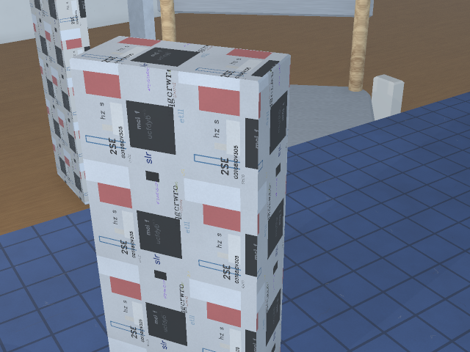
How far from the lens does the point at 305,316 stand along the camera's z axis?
15.53 inches

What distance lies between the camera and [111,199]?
0.289 meters

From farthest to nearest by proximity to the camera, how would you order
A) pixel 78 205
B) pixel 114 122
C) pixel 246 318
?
pixel 78 205 → pixel 246 318 → pixel 114 122

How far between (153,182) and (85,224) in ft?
0.784

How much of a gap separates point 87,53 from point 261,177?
9.4 centimetres

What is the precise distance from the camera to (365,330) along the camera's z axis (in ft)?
1.255

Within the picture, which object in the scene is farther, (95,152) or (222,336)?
(222,336)

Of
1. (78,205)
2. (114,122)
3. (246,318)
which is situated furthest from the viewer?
(78,205)

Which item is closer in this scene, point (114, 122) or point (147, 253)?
point (114, 122)

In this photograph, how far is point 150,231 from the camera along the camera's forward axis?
28.9cm

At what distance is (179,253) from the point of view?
0.944 feet

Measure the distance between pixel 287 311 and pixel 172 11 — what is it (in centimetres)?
92.2

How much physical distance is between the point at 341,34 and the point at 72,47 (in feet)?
6.996

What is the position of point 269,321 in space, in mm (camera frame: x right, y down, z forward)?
(18, 74, 312)

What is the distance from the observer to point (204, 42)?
10.654 feet

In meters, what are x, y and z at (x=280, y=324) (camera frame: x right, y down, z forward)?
(0.025, 0.081, 0.334)

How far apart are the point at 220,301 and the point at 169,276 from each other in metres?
0.028

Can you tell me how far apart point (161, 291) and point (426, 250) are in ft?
0.780

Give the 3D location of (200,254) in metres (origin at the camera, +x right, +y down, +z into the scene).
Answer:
(-0.016, 0.036, 0.283)

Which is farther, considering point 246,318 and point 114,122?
point 246,318

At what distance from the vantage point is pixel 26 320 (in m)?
0.393

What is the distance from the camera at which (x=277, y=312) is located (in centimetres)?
32.3

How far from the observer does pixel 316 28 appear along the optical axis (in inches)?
137.25
